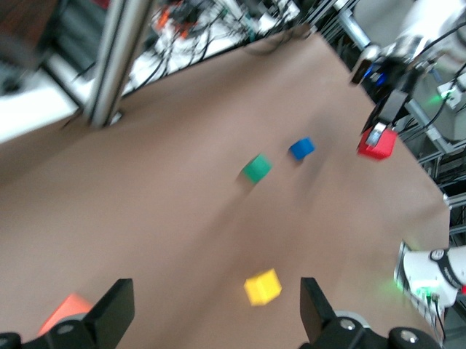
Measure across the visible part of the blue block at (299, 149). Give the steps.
Physical size ≈ 6.8 cm
Opposite edges: (293, 154), (311, 142)
Size in pixels = √((311 - 293)² + (154 - 142)²) = 22 px
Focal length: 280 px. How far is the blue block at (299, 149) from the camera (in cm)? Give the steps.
Depth = focal length × physical size / size in pixels = 280 × 6.8 / 22 = 86.5 cm
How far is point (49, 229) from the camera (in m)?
0.465
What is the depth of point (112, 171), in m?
0.562
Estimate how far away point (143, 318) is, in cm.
49.0
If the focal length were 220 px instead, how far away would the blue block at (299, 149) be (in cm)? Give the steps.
Depth = focal length × physical size / size in pixels = 220 × 6.8 / 22 = 68.0 cm
